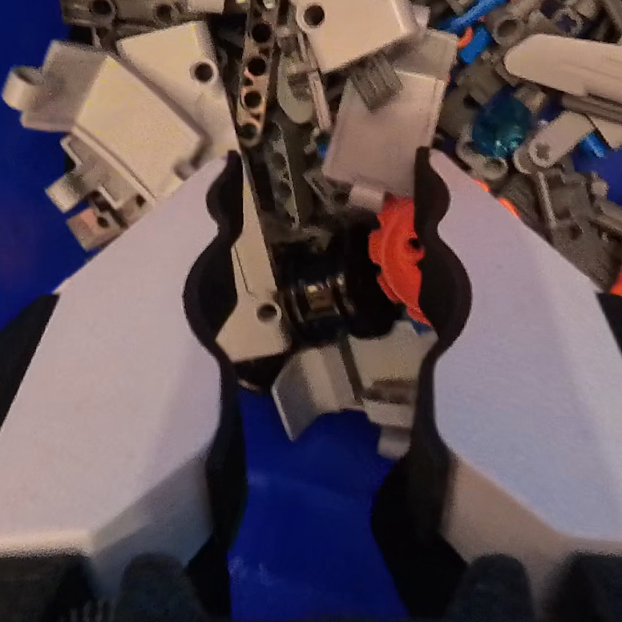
Of the point at (101,271) and the point at (270,506), nearest the camera position is the point at (101,271).
The distance separating the small orange gear at pixel (398,256) and the point at (268,385) is roughly 66 mm.
The difference in camera distance, the point at (385,365) minus the point at (97,448), is 118 mm.
Comparing the point at (268,385) and the point at (613,280), the more distant object is the point at (268,385).
From the lens, the small orange gear at pixel (398,256) is about 160 mm away.
The range from the camera to the point at (241,333) is 178 mm.
